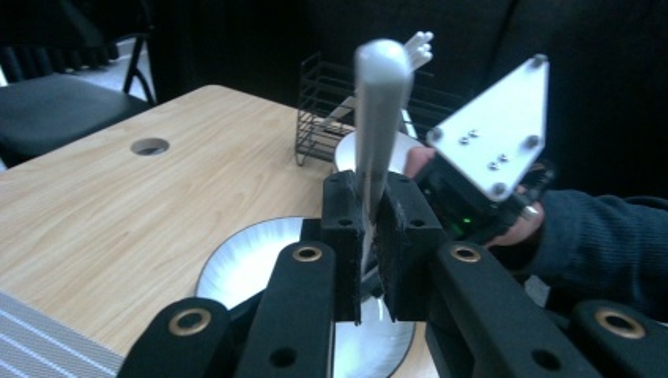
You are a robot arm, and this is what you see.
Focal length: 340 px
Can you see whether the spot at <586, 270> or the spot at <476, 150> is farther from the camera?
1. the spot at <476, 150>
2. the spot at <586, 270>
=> 2. the spot at <586, 270>
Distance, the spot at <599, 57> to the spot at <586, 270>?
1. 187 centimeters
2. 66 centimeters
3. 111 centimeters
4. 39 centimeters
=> 3. 111 centimeters
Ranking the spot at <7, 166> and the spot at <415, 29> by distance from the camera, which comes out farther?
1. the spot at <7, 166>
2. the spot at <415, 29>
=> 2. the spot at <415, 29>
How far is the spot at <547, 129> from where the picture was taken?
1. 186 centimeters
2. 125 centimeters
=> 2. 125 centimeters
